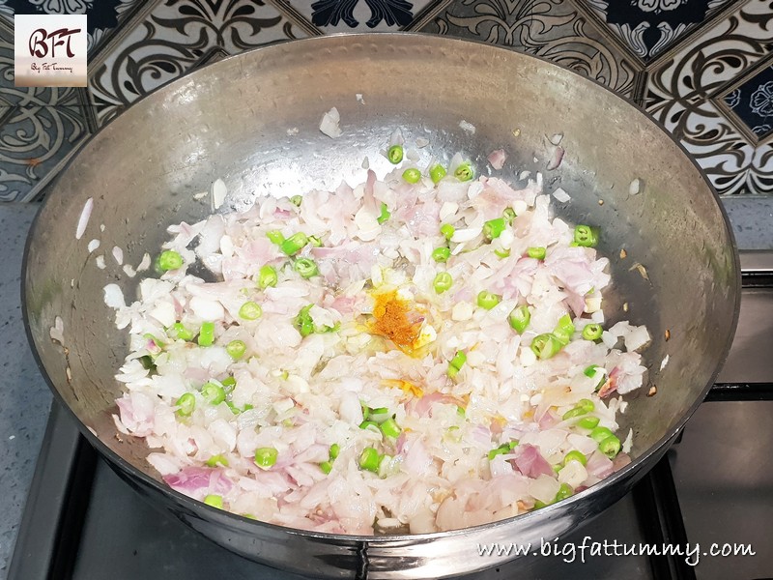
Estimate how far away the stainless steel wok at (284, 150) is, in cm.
35.6
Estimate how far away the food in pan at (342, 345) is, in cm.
33.6
